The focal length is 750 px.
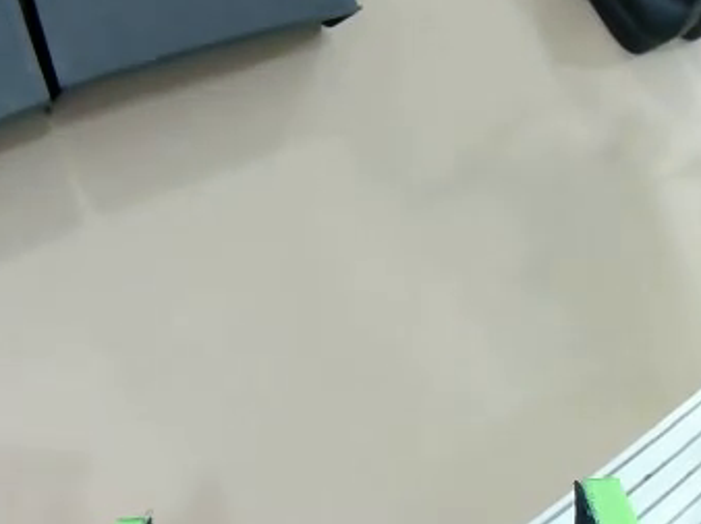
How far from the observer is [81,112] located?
48.8 cm

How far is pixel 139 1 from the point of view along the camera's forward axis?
446 millimetres

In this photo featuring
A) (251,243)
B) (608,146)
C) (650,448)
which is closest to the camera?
(251,243)

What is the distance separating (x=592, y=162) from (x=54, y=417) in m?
0.474

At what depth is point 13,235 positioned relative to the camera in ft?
1.485

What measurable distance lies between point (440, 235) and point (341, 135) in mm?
105

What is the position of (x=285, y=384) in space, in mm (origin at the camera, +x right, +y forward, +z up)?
(-43, 491, -81)

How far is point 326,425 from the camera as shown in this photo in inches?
19.44

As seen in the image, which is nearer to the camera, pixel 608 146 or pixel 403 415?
pixel 403 415

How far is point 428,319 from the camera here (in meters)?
0.538

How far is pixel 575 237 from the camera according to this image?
0.603 metres

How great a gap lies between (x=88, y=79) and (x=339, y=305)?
0.225 meters

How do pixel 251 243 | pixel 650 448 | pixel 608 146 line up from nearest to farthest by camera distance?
pixel 251 243 < pixel 608 146 < pixel 650 448

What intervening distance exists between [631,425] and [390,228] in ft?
0.844

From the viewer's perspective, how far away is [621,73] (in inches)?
26.41

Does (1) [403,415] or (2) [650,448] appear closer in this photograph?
(1) [403,415]

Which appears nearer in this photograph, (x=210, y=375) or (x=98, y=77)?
(x=98, y=77)

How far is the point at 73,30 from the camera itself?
0.428m

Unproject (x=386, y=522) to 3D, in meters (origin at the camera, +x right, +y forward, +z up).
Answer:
(0.025, 0.490, -0.177)

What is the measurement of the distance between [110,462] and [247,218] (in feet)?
0.612

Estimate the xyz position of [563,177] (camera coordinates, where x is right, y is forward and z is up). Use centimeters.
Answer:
(17.8, 61.3, 7.2)

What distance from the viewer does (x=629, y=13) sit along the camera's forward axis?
646 mm

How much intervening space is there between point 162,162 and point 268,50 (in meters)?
0.122
